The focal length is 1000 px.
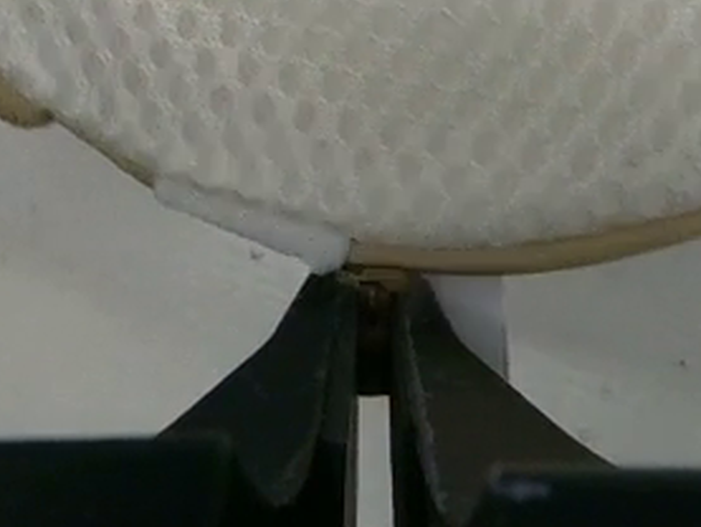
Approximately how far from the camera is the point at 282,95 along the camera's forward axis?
0.382 ft

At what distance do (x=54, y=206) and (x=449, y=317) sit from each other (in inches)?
6.75

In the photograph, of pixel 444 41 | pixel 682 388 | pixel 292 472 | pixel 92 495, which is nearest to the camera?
pixel 92 495

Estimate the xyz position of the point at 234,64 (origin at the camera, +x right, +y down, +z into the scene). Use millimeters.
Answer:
(-14, -23, 116)

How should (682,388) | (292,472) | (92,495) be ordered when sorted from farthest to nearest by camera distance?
(682,388) > (292,472) > (92,495)

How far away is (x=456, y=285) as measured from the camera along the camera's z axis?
128 millimetres

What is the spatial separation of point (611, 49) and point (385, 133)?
1.08 inches

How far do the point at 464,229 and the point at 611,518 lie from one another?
86 mm

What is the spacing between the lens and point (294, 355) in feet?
0.357

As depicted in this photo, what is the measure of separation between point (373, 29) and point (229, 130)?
21 mm

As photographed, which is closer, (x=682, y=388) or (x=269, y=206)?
(x=269, y=206)

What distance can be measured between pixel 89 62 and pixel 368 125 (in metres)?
0.034

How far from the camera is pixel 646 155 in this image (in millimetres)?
111

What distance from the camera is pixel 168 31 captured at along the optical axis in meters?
0.116

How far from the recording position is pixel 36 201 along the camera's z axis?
0.890 ft

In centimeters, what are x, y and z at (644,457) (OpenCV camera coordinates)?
(6.7, 4.3, 22.9)

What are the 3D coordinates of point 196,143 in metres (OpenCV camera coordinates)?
(-0.019, -0.015, 0.120)

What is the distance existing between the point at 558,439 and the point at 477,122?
0.136 ft

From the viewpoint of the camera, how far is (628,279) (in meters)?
0.222

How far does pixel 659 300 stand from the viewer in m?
0.221

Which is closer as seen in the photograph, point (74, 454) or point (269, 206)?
point (74, 454)

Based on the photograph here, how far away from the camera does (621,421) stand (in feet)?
0.754
